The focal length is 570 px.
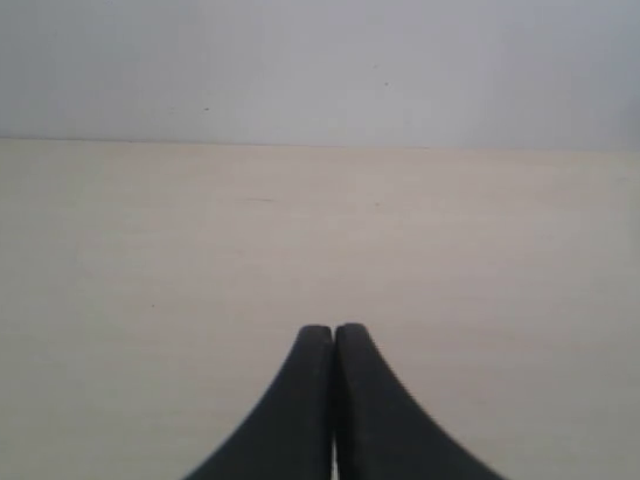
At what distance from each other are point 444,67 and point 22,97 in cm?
48.6

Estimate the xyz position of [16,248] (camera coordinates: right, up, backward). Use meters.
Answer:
(-0.259, -0.007, -0.500)

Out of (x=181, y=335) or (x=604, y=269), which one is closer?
(x=181, y=335)

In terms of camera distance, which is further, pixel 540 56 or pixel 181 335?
pixel 540 56

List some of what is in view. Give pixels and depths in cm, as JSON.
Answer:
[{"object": "table", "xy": [306, 231], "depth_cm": 53.5}]

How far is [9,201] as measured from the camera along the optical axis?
1.865ft

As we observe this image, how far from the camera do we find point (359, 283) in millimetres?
470

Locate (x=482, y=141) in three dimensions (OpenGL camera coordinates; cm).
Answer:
(19.9, 12.0, -69.6)

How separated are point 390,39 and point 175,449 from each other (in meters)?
0.474

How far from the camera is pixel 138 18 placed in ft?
2.018

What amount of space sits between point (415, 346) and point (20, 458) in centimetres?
25.0

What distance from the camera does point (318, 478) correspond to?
0.227ft

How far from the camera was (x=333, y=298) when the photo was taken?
452 millimetres

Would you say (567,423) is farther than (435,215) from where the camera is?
No

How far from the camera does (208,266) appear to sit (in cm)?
48.3

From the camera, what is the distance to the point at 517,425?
35.6 cm

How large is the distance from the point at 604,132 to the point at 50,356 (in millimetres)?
635

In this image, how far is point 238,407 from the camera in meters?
0.361
